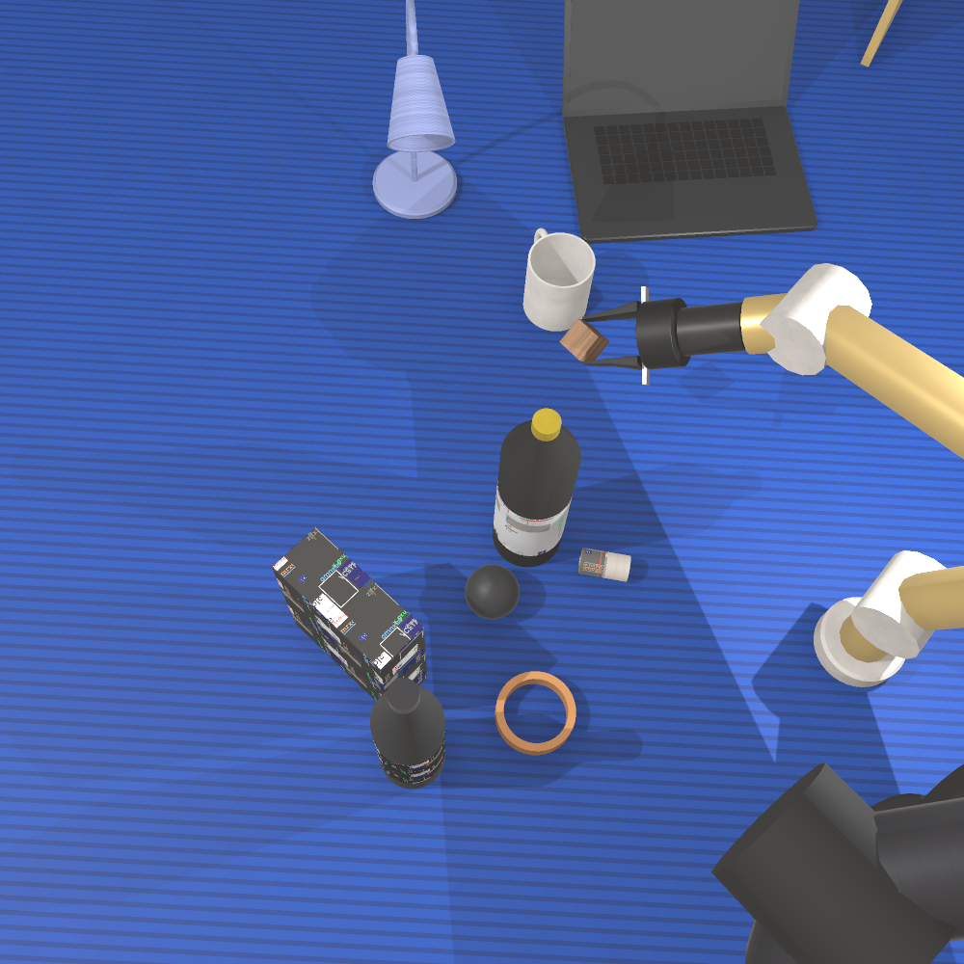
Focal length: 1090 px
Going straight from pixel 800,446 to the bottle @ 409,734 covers 2 ft.
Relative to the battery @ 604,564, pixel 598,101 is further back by 1 ft.
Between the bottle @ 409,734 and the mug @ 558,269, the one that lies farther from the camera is the mug.
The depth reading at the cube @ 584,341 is 4 ft.
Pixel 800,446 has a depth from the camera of 5 ft.
